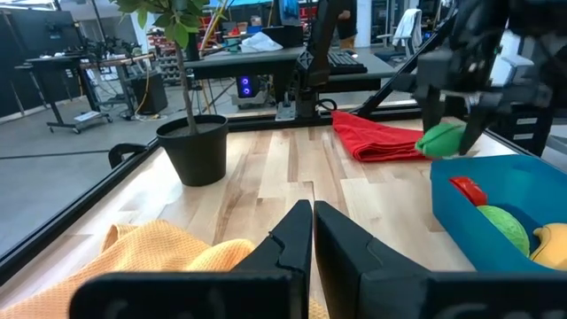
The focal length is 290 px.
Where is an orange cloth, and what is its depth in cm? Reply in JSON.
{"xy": [152, 247], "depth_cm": 31.8}
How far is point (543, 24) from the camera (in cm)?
31.5
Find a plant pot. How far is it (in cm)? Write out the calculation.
Location: (196, 151)
Opposite edges: (166, 150), (226, 150)
Size in the image = 226 − 166 = 60 px
Physical size ≈ 9.9 cm
Distance from the camera = focal length × physical size / size in the image = 290 × 9.9 / 60 = 47.9 cm
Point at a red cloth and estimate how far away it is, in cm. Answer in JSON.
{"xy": [376, 142], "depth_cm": 57.6}
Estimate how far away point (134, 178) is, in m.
0.548
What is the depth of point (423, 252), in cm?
31.1
